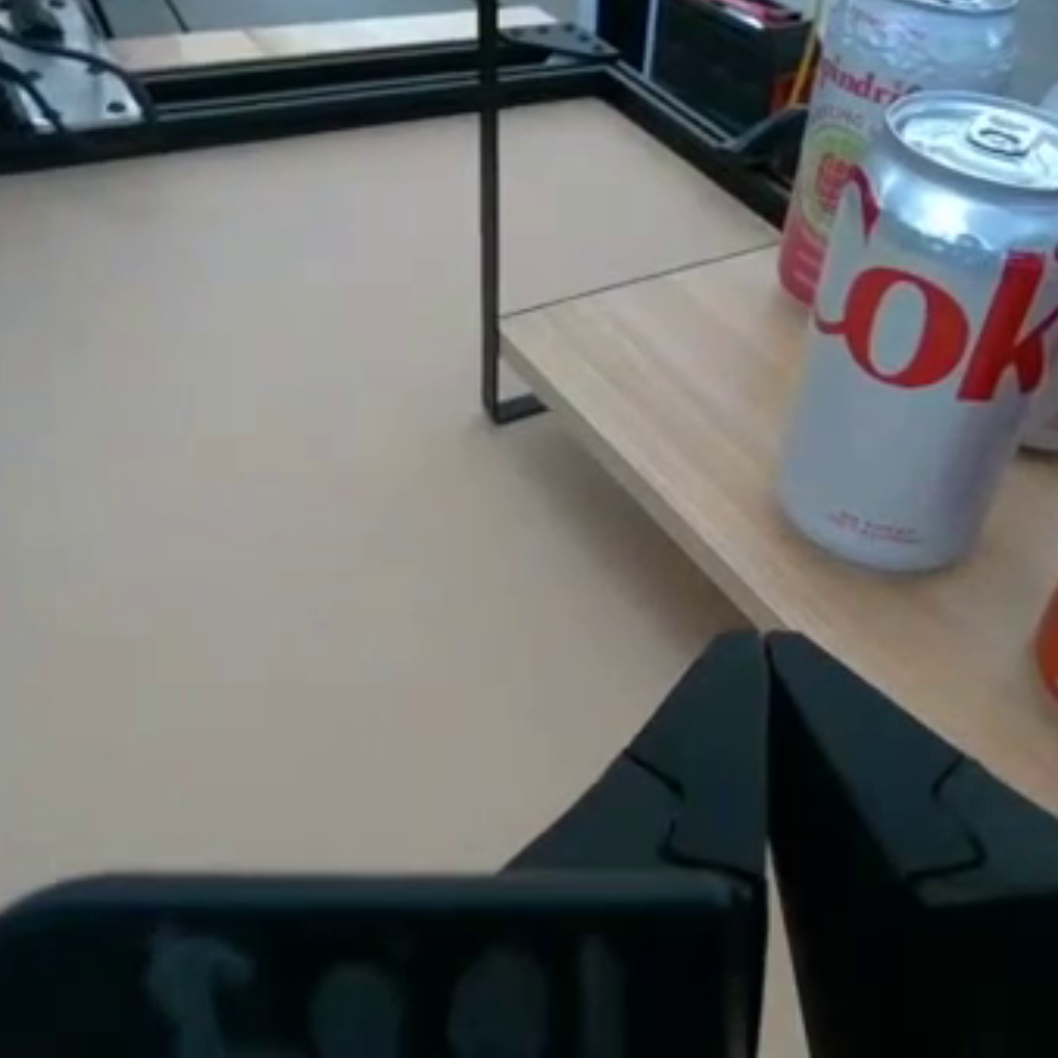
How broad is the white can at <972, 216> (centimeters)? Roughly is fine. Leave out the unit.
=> 6
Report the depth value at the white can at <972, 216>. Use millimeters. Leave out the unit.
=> 229
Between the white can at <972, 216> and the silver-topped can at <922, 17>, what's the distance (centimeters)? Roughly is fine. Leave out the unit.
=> 14
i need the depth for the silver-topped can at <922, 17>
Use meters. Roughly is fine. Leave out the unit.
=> 0.33
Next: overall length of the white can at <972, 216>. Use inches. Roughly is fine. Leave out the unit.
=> 5
